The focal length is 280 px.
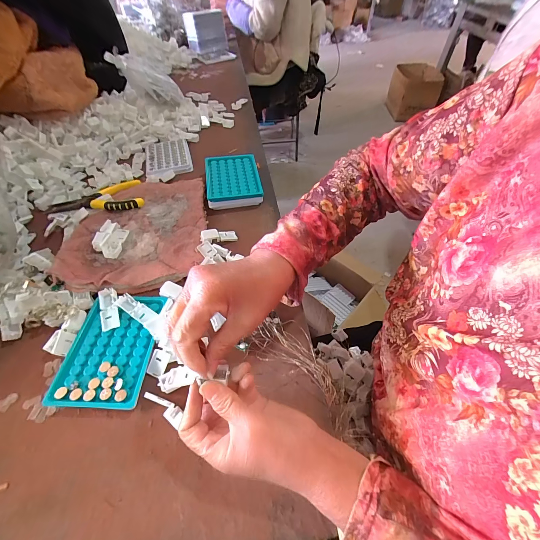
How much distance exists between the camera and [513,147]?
19.2cm

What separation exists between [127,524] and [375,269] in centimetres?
137.9

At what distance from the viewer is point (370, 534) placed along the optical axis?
0.195 m

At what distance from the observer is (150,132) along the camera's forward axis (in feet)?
2.108

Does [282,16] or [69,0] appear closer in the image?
[69,0]

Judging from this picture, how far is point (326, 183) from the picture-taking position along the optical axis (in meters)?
0.322

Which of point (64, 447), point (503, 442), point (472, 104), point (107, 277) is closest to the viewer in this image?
point (503, 442)

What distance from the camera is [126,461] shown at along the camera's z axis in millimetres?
261

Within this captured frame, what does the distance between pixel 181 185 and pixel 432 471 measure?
0.525 m

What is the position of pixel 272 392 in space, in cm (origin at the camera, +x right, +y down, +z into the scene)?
(0.2, 12.8, 29.1)

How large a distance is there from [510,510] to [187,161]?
63.1cm

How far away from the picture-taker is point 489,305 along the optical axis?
0.190m

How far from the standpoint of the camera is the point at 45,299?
354mm

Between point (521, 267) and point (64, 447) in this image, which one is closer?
point (521, 267)

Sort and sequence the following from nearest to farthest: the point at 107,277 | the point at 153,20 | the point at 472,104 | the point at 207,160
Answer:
the point at 472,104 → the point at 107,277 → the point at 207,160 → the point at 153,20

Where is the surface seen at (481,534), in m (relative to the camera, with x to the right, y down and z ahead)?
(0.133, 0.165, 0.175)

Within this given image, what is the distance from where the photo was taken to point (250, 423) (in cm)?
21.7

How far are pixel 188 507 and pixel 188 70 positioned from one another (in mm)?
1133

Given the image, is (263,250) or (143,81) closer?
(263,250)

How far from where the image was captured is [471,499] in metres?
0.182

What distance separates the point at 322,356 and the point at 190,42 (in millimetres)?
1168

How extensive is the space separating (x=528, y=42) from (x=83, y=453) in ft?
5.197

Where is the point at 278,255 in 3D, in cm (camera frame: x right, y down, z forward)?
(0.8, -1.3, 25.4)
